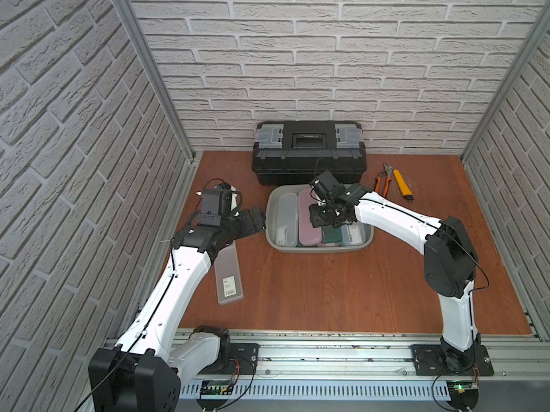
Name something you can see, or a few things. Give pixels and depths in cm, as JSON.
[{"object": "black plastic toolbox", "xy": [315, 151], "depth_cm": 99.8}]
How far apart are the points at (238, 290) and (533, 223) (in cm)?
91.9
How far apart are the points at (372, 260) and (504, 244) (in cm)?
49.2
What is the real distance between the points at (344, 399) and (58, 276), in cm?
71.4
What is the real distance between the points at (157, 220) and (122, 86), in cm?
46.3
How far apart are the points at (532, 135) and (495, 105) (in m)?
0.20
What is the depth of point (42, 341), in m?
0.59
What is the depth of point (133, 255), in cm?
89.2
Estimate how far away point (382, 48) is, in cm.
92.0
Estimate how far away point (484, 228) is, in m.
1.02
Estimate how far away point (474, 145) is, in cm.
119.1
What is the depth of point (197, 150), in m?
1.26
